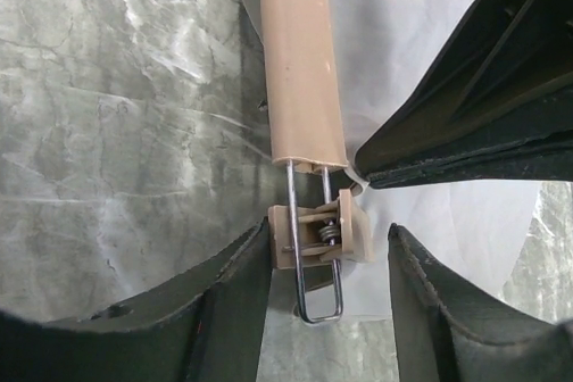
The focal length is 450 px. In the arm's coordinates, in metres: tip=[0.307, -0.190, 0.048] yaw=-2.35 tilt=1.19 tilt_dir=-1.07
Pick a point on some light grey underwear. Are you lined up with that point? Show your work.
Light grey underwear: at (420, 8)
Spot straight below the gripper: (322, 235)
Gap right in the picture ≈ 0.081 m
Gap up in the picture ≈ 0.136 m
Picture right, in the arm's axes = (cos(yaw), sin(yaw)) = (cos(-2.35), sin(-2.35)) = (-0.703, -0.711)
Picture up, in the arm's axes = (-sin(yaw), cos(yaw)) = (0.711, -0.703)
Move = gap right × picture right + gap up × picture up = 0.081 × (-0.703, -0.711) + 0.136 × (0.711, -0.703) = (0.040, -0.153) m
Goal = tip + move = (0.307, -0.190) + (0.040, -0.153) = (0.347, -0.343) m
Length of the move = √(0.040² + (-0.153)²) = 0.158 m
Lined up (within 0.02 m)? 0.158 ≥ 0.02, so no
